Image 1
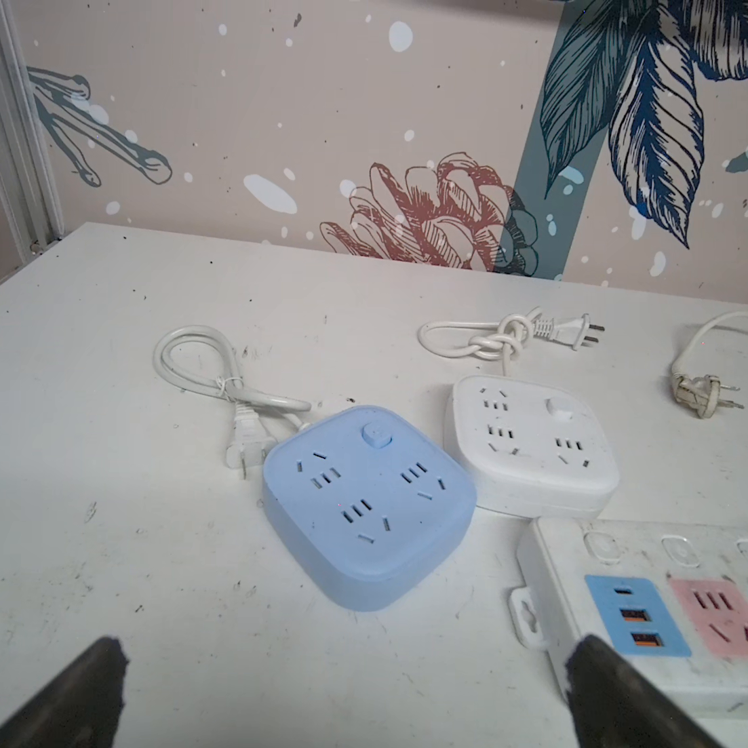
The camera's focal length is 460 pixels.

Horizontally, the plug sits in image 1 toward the left.
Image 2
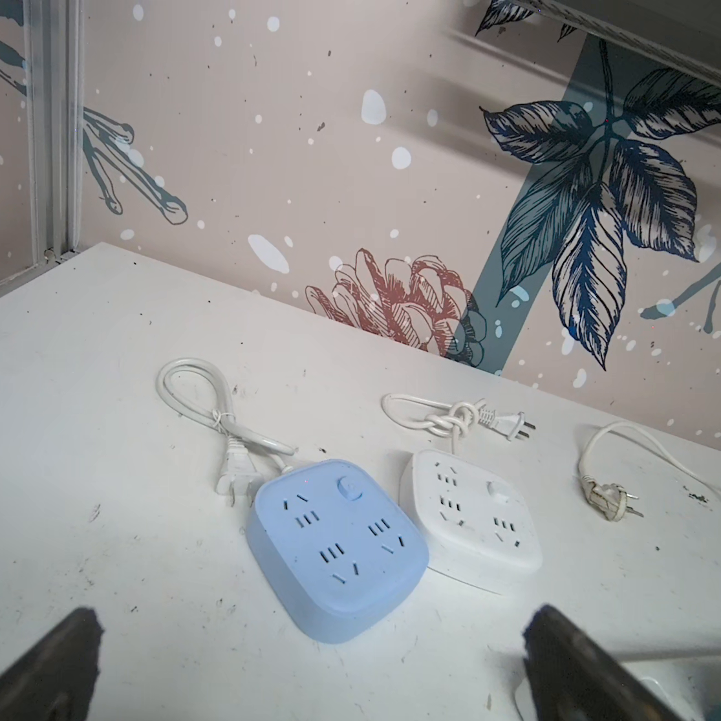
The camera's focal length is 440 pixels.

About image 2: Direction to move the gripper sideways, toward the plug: left.
